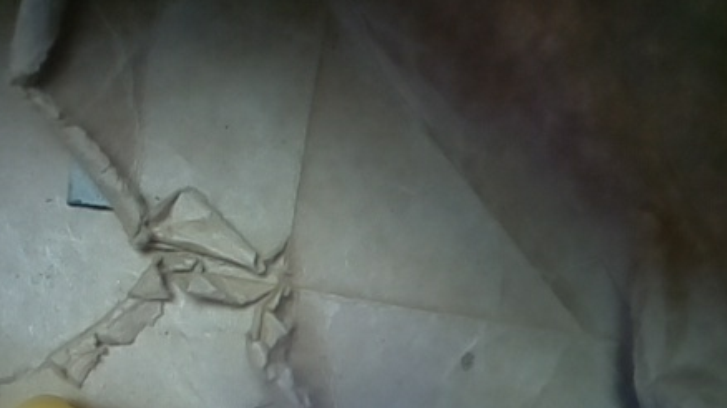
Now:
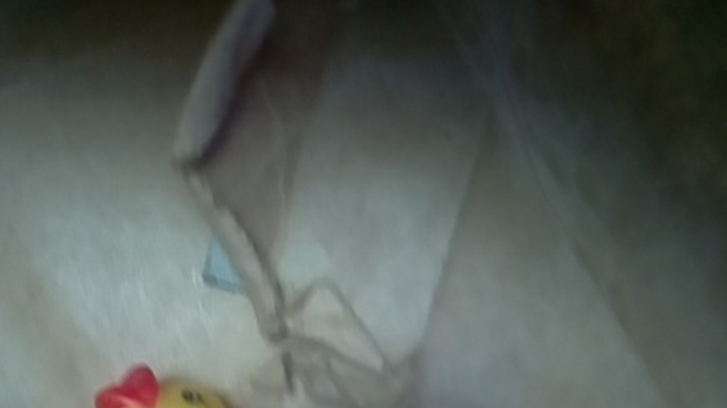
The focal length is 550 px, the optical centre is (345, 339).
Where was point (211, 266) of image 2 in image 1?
[75, 191]
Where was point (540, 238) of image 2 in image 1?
[389, 123]
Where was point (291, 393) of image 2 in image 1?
[170, 299]
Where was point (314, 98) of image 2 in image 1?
[152, 14]
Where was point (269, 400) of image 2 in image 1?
[150, 309]
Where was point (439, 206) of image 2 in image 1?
[289, 104]
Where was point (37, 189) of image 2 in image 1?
out of view
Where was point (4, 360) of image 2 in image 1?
out of view
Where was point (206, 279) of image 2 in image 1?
[71, 204]
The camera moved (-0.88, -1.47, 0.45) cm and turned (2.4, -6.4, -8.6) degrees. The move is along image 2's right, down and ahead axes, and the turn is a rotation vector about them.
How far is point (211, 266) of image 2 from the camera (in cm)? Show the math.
In image 1: (75, 191)
Lens distortion: small
Corrected for the turn = (75, 191) rotated by (-2.4, 6.4, 8.6) degrees = (172, 189)
Shift in y = 189 − 266 = -77 px
Pixels from centre = 189 − 339 = -150 px
Depth = (focal length × move down − pixels from centre × move ahead) / shift = (550 × (-1.47) − (-150) × 0.45) / (-77) = (-808.5 − (-67.5)) / (-77) = -741 / (-77) = 9.6 cm
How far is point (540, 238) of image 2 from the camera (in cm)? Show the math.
In image 1: (389, 123)
Lens distortion: small
Corrected for the turn = (389, 123) rotated by (-2.4, 6.4, 8.6) degrees = (481, 159)
Shift in y = 159 − 238 = -79 px
Pixels from centre = 159 − 339 = -180 px
Depth = (focal length × move down − pixels from centre × move ahead) / shift = (550 × (-1.47) − (-180) × 0.45) / (-79) = (-808.5 − (-81)) / (-79) = -727.5 / (-79) = 9.2 cm
